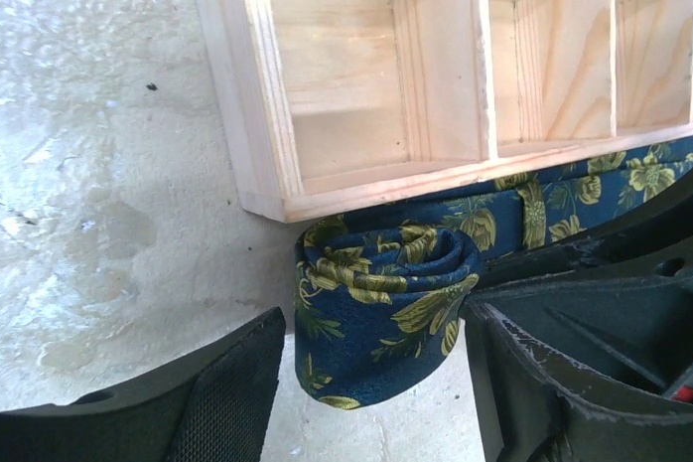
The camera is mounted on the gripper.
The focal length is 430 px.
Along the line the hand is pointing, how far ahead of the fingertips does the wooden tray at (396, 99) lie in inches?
3.6

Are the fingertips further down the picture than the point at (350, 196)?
yes

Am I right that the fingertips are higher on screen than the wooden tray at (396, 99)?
no

